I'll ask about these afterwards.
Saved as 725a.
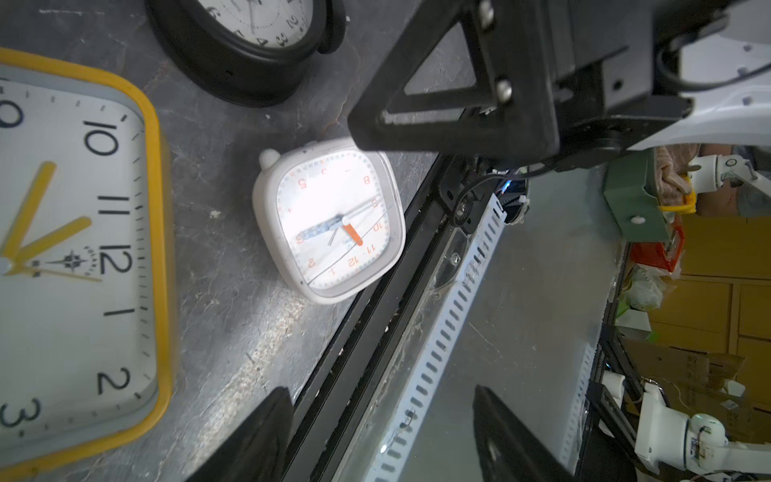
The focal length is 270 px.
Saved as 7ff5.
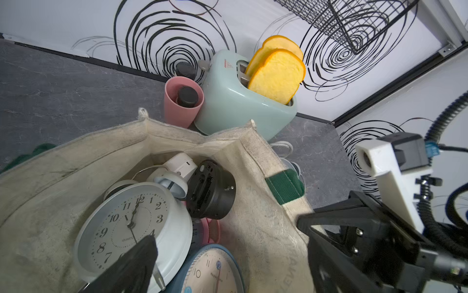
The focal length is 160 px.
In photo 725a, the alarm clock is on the left.
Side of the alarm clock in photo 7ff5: left.
